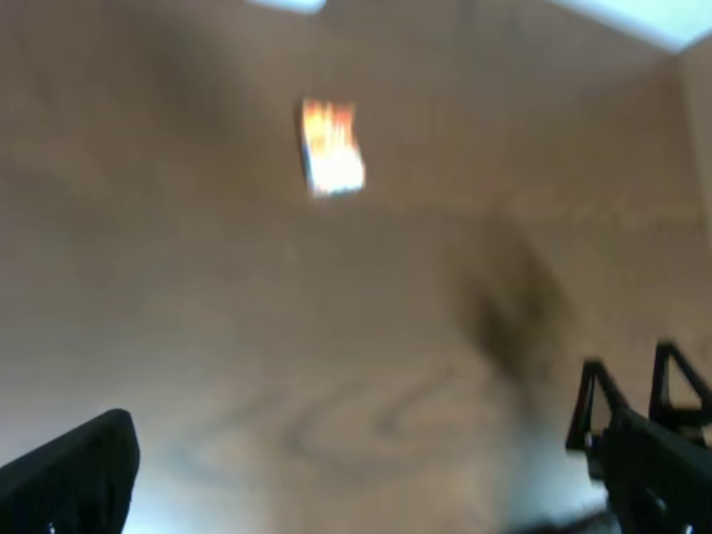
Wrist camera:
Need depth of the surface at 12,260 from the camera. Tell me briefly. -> The camera is 341 mm from the surface at 12,260.
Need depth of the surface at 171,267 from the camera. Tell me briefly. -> The camera is 393 mm from the surface at 171,267.
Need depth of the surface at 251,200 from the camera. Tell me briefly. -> The camera is 432 mm from the surface at 251,200.
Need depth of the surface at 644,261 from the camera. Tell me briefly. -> The camera is 728 mm from the surface at 644,261.
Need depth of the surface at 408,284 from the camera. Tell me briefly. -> The camera is 505 mm from the surface at 408,284.
